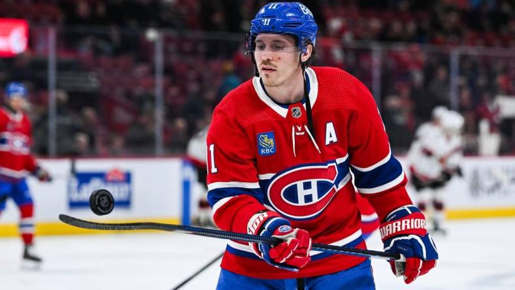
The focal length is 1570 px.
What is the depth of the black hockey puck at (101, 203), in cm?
354.7
